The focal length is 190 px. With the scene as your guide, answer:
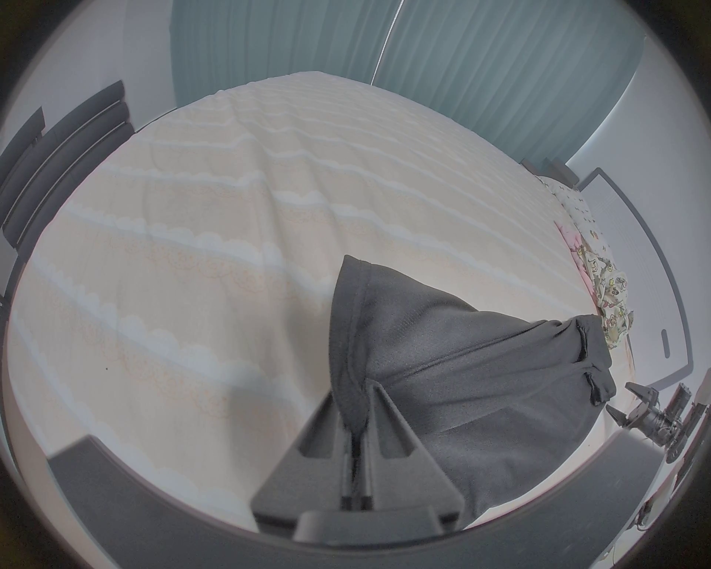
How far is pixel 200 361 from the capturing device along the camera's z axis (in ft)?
0.288

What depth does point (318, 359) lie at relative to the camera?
0.358 ft

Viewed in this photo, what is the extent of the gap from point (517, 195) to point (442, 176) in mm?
339

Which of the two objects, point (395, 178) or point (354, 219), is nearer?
point (354, 219)

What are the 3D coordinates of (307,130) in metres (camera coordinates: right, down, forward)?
(-0.073, -0.237, 0.244)

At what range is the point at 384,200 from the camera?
0.650 ft

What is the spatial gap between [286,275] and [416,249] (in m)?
0.120

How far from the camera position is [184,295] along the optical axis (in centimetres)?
10.1

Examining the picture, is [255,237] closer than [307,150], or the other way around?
[255,237]

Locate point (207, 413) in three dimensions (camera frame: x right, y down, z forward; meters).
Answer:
(-0.081, 0.071, 0.076)

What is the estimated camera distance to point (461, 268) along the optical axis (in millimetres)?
185

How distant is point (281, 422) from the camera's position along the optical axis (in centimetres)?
8.7

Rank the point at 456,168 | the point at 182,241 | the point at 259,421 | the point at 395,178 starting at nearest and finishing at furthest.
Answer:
the point at 259,421
the point at 182,241
the point at 395,178
the point at 456,168

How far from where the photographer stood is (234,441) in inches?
2.90

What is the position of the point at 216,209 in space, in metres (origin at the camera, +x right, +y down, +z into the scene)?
(-0.120, -0.064, 0.138)

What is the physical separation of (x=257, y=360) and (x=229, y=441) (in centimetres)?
4.9

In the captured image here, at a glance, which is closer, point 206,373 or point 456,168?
point 206,373

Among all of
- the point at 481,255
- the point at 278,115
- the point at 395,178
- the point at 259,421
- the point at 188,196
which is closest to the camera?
the point at 259,421

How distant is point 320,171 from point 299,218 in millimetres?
80

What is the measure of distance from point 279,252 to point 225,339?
68 millimetres

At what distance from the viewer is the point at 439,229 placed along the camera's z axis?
20.4cm

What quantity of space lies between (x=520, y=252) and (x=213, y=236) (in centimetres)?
40.0

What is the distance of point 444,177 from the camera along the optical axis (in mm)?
280
